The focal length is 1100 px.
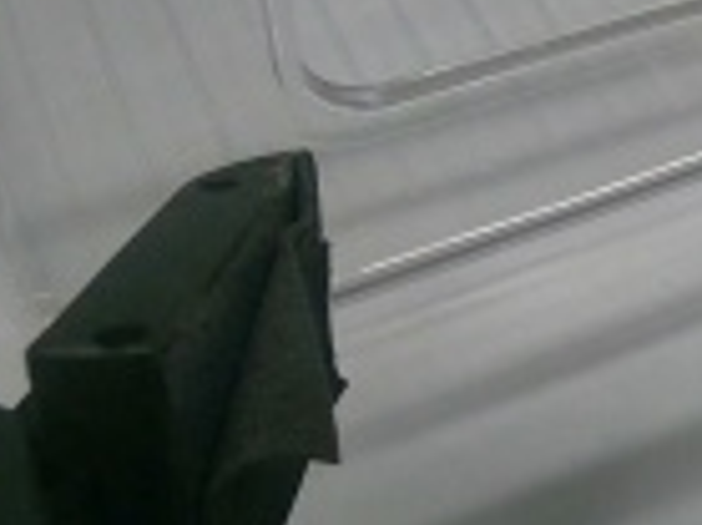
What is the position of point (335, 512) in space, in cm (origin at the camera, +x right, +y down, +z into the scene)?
(-0.1, 2.9, 13.0)

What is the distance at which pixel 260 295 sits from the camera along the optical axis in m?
0.09

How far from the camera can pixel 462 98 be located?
0.529 feet

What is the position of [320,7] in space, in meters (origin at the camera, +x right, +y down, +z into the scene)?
(-0.004, -0.039, 0.172)

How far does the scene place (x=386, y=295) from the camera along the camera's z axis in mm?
145

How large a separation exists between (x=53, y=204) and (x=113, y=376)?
0.277 feet

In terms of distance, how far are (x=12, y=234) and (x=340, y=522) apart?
0.186ft

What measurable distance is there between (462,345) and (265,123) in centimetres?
4.4

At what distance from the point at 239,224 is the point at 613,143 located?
8.1cm

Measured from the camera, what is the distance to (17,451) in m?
0.07

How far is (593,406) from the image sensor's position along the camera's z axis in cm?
13.5

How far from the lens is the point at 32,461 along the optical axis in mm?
75

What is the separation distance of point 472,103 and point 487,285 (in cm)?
3.1

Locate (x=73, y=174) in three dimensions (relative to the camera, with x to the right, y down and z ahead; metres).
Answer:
(-0.035, -0.012, 0.156)

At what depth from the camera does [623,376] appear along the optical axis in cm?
13.7

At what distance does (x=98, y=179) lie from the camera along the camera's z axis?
15.6 cm

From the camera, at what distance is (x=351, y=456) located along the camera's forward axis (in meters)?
0.13
